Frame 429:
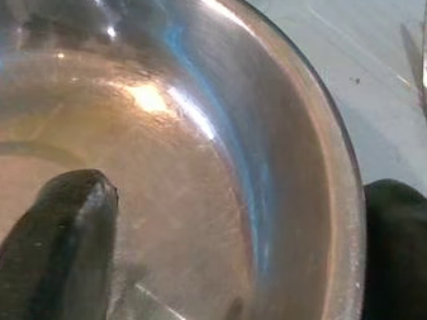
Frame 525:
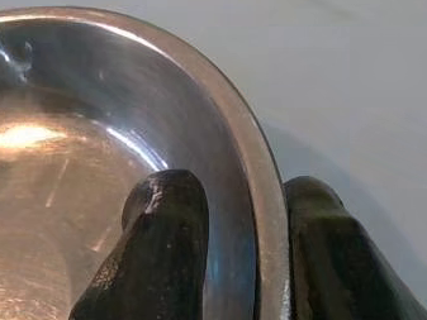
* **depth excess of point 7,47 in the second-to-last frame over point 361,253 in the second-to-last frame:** 3 in
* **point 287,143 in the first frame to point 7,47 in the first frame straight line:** 4 in
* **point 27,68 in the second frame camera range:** 6 in
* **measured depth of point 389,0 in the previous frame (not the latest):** 6 in
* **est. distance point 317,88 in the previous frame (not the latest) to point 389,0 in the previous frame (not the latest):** 3 in
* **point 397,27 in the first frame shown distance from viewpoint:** 6 in
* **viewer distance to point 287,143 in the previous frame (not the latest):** 4 in
